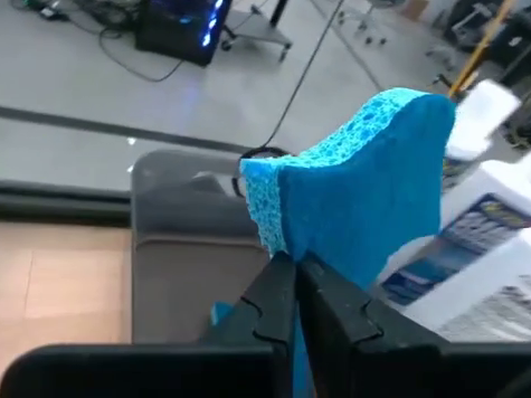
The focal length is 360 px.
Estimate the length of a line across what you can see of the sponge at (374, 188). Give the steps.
True size ≈ 6.5 cm
Endpoints: (263, 243), (443, 155)
Size in the image = √((443 − 263)² + (243 − 155)²) = 200 px
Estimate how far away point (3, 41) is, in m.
1.716
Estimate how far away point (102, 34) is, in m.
2.103
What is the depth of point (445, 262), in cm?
26.8
